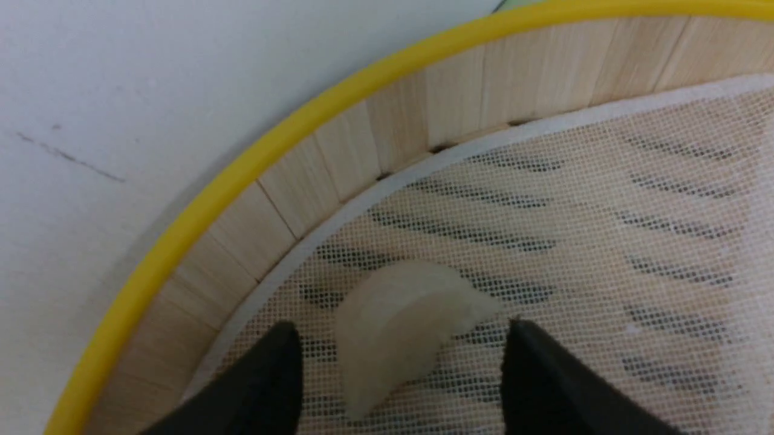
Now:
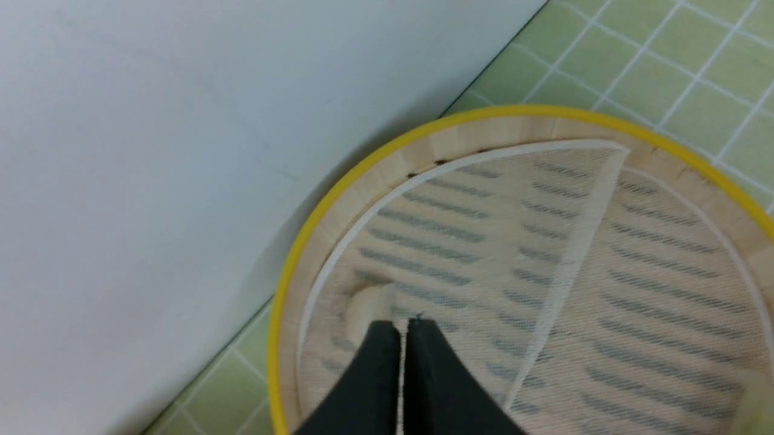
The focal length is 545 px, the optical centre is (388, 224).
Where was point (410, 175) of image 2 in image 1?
[381, 176]
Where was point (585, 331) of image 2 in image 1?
out of view
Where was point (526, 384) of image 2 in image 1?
out of view
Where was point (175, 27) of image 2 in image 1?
out of view
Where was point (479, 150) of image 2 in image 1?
[512, 121]
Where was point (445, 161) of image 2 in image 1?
[447, 145]
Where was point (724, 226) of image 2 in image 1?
out of view
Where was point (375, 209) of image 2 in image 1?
[314, 245]
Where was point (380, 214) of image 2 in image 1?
[324, 253]
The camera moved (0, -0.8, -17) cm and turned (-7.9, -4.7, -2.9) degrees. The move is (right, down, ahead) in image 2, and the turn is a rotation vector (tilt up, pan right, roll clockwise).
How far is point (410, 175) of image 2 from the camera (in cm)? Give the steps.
Match in image 1: (381, 176)
Lens distortion: small
Without the rotation = (381, 176) rotated by (7.9, 4.7, 2.9) degrees = (431, 99)
Shift in y = 99 − 175 = -76 px
Pixels from centre = 99 − 224 = -125 px
Depth = (focal length × move down − pixels from centre × move ahead) ÷ shift = (545 × (-0.8) − (-125) × (-17)) ÷ (-76) = (-436 − 2125) ÷ (-76) = -2561 ÷ (-76) = 33.7 cm
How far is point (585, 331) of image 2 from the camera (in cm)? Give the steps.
Match in image 1: out of view, so can't triangulate
Estimated depth ≈ 29.7 cm
